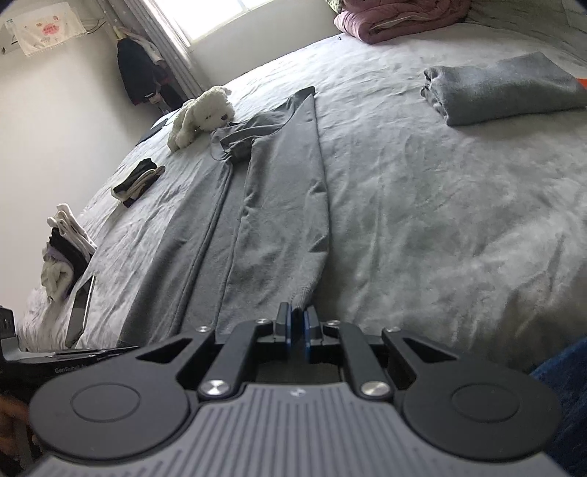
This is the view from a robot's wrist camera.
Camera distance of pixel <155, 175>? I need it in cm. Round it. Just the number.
67
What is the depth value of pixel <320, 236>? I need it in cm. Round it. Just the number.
24
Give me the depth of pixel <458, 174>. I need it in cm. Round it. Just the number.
23
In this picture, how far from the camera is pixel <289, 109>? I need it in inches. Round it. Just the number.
21
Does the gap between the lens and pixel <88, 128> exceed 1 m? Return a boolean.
True
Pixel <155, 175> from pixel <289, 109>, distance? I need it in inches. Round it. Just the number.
16
